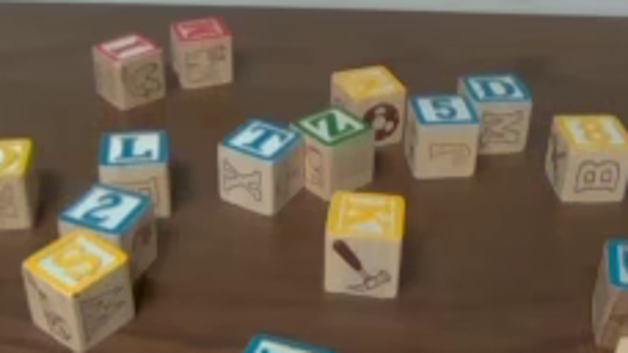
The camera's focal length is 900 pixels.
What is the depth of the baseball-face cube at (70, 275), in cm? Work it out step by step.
Real size ≈ 4.1 cm
Edges: (49, 243), (109, 333)
Size in the image = √((109 - 49)² + (333 - 243)²) = 108 px
Depth = focal length · real size / size in the image = 900 · 4.1 / 108 = 34.2 cm
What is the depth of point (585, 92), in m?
0.52
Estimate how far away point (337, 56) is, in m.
0.56
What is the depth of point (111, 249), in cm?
34.1
